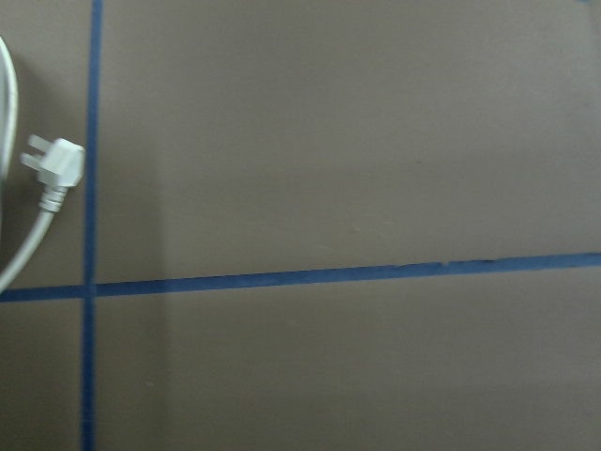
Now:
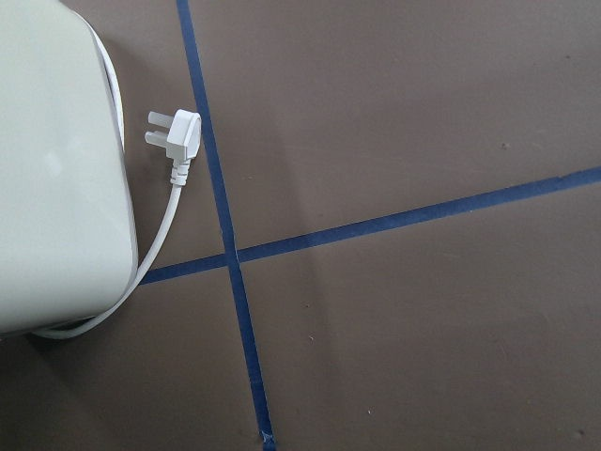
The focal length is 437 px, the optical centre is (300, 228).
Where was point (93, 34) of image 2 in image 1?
[5, 53]
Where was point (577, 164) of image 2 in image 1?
[413, 257]
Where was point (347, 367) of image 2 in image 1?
[176, 417]
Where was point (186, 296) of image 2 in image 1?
[35, 321]
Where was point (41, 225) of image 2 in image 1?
out of view
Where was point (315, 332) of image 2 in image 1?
[153, 377]
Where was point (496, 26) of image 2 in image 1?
[366, 122]
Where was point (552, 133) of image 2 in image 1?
[397, 225]
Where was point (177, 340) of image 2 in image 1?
[17, 365]
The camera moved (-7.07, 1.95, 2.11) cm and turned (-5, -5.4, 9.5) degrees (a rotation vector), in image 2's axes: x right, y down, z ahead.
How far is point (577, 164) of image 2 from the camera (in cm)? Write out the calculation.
Match in image 1: (413, 257)
Lens distortion: small
Corrected for the turn = (413, 257) rotated by (5, 5.4, -9.5) degrees = (458, 196)
Shift in x = 458 - 577 = -119 px
Pixels from centre = 458 - 300 = 158 px
Depth = (focal length * move right - pixels from centre * move ahead) / shift = (437 * (-7.07) - 158 * 2.11) / (-119) = (-3089.59 - 333.38) / (-119) = -3422.97 / (-119) = 28.8 cm
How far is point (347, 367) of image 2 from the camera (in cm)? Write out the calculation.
Match in image 1: (176, 417)
Lens distortion: small
Corrected for the turn = (176, 417) rotated by (5, 5.4, -9.5) degrees = (251, 384)
Shift in x = 251 - 347 = -96 px
Pixels from centre = 251 - 300 = -49 px
Depth = (focal length * move right - pixels from centre * move ahead) / shift = (437 * (-7.07) - (-49) * 2.11) / (-96) = (-3089.59 - (-103.39)) / (-96) = -2986.2 / (-96) = 31.1 cm
